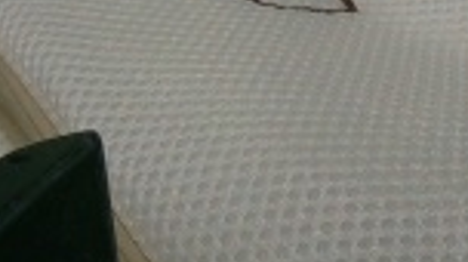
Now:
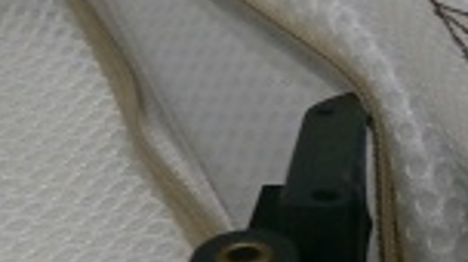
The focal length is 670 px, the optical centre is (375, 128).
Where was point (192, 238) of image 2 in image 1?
hidden
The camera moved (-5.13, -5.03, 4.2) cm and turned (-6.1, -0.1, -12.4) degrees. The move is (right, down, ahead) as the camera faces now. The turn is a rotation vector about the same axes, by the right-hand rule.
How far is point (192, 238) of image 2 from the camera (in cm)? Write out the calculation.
Match in image 1: hidden, so can't triangulate
Depth ~ 11.1 cm
